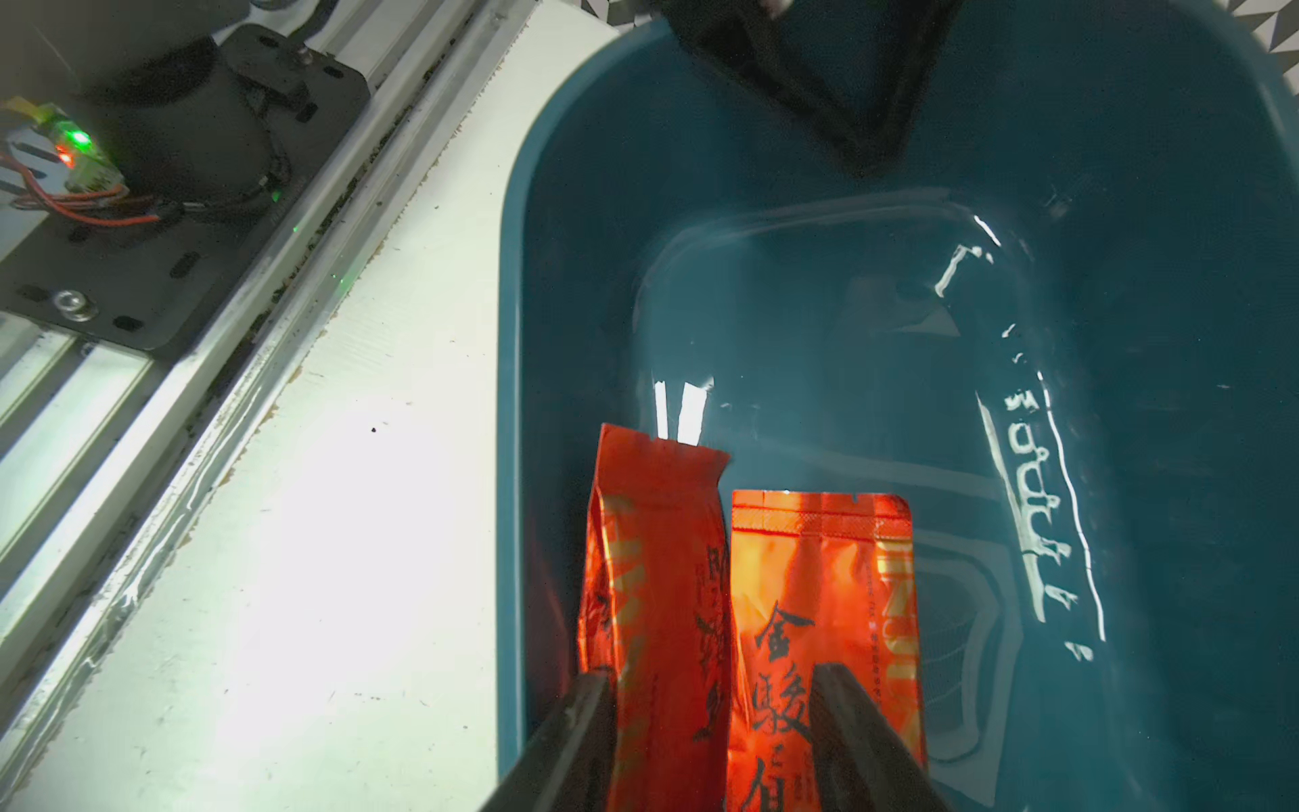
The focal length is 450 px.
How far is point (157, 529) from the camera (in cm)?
20.1
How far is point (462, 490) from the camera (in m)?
0.24
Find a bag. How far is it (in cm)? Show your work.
Location: (823, 570)
Edges: (735, 651), (918, 653)
Apparent span = √((918 − 735)² + (653 − 651)²) = 183 px
Actual span ≈ 4.3 cm
Depth = focal length × actual span / apparent span = 450 × 4.3 / 183 = 10.6 cm
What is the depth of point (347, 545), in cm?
22.0
